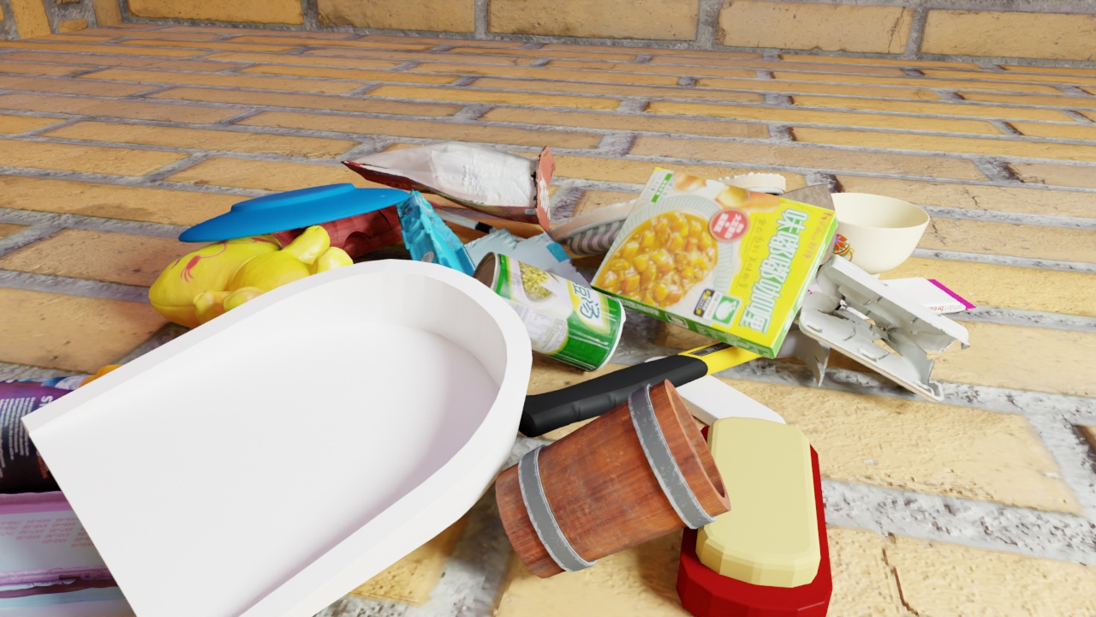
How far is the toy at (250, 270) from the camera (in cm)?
69.8
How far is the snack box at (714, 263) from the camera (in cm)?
66.2
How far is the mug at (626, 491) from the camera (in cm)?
46.2
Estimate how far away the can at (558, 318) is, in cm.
64.4
